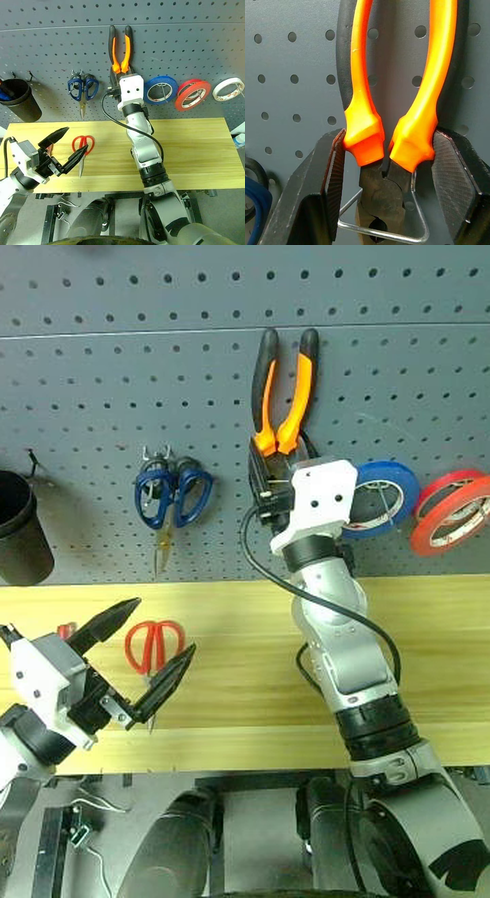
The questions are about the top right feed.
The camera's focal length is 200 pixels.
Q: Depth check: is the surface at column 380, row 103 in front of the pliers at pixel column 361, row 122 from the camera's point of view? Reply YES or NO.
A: NO
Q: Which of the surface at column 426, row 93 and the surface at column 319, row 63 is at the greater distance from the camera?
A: the surface at column 319, row 63
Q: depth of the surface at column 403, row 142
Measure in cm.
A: about 8.4 cm
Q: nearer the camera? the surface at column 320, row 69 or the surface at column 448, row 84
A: the surface at column 448, row 84
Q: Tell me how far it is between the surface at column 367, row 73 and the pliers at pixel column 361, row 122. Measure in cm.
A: about 3.3 cm
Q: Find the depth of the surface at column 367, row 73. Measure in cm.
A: about 10.6 cm
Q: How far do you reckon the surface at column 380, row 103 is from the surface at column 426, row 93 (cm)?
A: about 3.1 cm
